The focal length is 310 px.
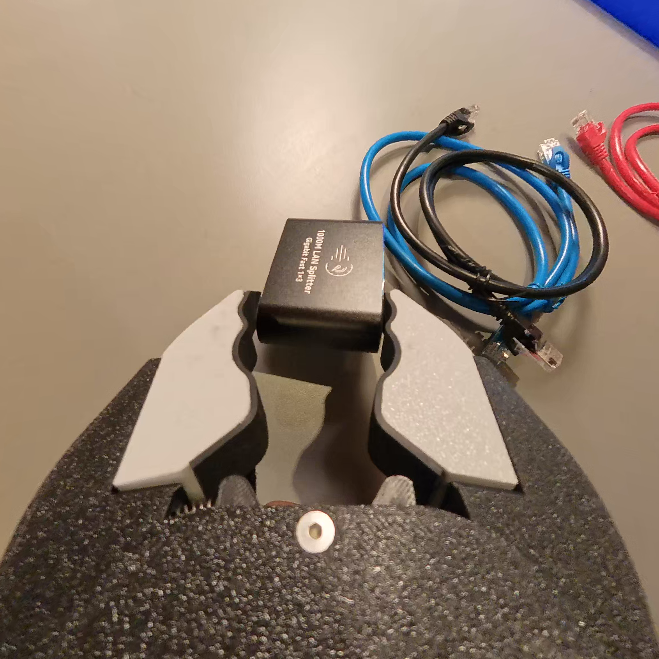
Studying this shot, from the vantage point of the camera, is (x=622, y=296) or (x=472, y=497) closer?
(x=472, y=497)

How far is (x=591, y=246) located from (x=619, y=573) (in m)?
0.241

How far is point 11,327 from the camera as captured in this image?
138mm

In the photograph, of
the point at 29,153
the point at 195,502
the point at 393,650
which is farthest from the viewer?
the point at 29,153

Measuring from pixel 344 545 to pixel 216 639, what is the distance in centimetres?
2.0

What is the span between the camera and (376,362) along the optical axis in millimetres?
168

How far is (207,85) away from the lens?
20.4cm

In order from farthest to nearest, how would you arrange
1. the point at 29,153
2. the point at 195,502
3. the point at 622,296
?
the point at 622,296, the point at 29,153, the point at 195,502

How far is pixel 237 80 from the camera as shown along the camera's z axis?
0.211 metres

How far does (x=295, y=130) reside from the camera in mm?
207

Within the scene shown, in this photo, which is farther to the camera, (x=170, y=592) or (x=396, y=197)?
(x=396, y=197)

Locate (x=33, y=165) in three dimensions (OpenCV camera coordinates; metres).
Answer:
(-0.164, -0.090, 0.164)

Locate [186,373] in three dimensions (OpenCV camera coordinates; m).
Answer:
(-0.039, 0.012, 0.084)

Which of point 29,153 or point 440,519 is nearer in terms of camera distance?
point 440,519

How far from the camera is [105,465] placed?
0.204 feet

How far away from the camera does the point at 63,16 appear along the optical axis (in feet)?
0.652

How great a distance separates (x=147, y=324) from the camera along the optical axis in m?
0.151

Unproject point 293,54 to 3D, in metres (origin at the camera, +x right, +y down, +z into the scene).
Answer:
(-0.028, -0.208, 0.229)

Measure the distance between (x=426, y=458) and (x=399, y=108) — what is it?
0.257 meters

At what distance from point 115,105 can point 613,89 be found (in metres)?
0.417

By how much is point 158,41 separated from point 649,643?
1.098ft

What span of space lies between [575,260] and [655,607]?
176mm

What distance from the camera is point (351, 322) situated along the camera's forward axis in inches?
4.81
